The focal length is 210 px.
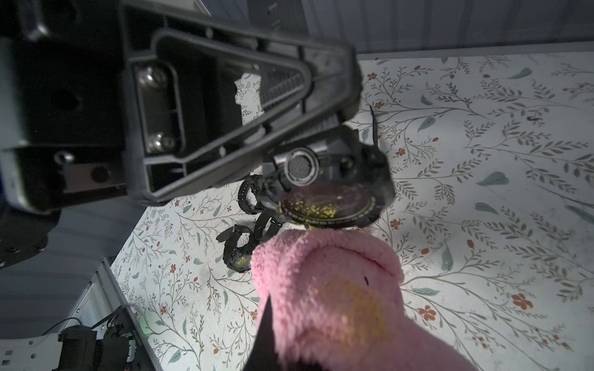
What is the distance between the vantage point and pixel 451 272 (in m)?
0.258

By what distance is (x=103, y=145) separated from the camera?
74 millimetres

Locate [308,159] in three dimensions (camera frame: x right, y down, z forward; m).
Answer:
(0.007, -0.007, 0.071)

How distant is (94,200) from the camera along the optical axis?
8.0cm

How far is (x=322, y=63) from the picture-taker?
0.210 feet

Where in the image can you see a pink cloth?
(337,289)

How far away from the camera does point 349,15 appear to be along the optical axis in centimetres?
45.1

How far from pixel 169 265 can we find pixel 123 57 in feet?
1.704

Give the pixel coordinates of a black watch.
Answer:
(334, 180)

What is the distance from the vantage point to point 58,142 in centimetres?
6.4

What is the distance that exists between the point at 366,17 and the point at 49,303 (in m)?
1.022

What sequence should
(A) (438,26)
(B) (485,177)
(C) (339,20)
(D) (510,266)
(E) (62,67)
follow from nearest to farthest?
(E) (62,67), (D) (510,266), (B) (485,177), (A) (438,26), (C) (339,20)

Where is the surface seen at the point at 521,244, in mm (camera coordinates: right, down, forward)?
(270, 67, 240)

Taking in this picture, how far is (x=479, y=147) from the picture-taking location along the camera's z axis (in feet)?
0.976

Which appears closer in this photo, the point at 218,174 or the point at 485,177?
the point at 218,174

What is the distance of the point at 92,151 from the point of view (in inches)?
2.97

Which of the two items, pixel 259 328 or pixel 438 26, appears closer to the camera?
pixel 259 328

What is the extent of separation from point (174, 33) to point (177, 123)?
0.093 ft

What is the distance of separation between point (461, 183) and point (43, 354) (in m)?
0.650
